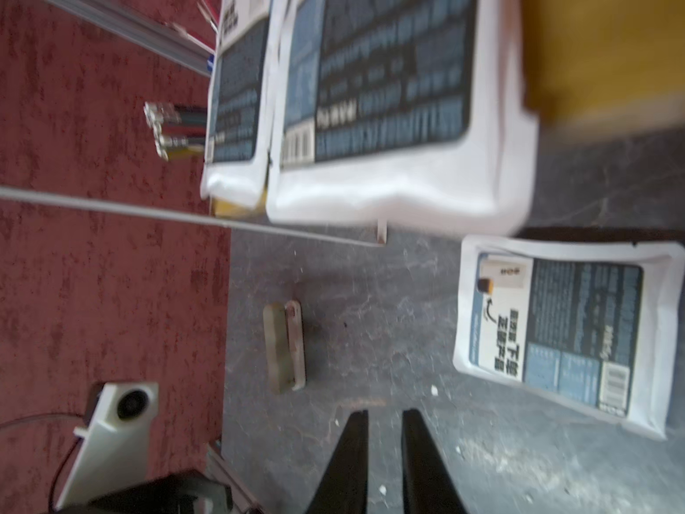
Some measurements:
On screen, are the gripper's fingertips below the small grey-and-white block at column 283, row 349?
Yes.
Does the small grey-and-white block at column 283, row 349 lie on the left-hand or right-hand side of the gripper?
Left.
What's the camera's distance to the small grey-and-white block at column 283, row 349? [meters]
0.373 m.
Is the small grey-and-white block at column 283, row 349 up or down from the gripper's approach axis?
Down.
